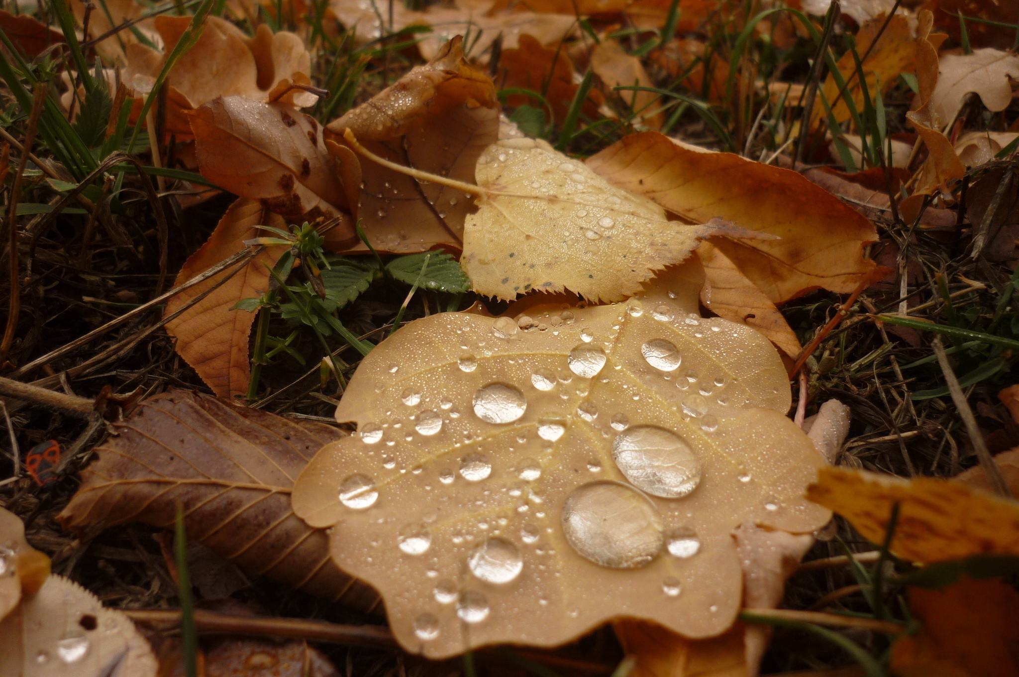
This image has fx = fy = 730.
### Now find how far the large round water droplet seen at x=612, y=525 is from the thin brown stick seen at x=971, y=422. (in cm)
5.9 centimeters

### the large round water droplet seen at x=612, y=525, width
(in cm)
1.4 centimeters

